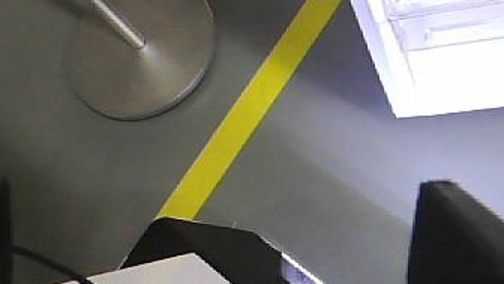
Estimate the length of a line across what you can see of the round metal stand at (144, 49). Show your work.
Physical size ≈ 28.7 cm
Edges: (81, 97), (208, 3)
Size in the image = √((208 − 81)² + (97 − 3)²) = 158 px
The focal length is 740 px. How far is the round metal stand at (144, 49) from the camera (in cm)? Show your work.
Depth = focal length × physical size ÷ size in the image = 740 × 28.7 ÷ 158 = 134.4 cm
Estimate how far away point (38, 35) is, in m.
1.488
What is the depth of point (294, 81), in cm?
118.8
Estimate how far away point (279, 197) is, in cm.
111.0
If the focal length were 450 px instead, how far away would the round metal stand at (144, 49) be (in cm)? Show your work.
Depth = focal length × physical size ÷ size in the image = 450 × 28.7 ÷ 158 = 81.7 cm
